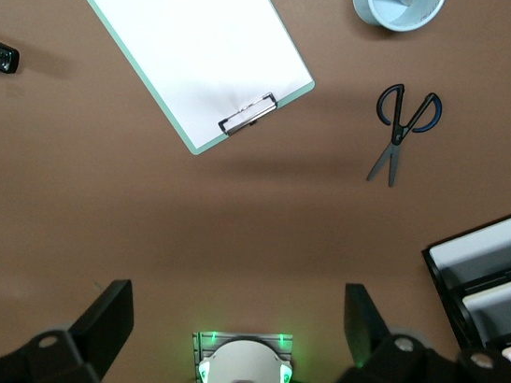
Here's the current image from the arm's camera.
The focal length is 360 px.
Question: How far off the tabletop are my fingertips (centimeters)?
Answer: Approximately 41.3cm.

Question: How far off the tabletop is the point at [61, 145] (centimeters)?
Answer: Approximately 0.0cm.

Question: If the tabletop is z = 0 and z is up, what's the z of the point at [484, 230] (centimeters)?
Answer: Approximately 2.1cm.

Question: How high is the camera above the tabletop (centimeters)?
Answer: Approximately 54.7cm.

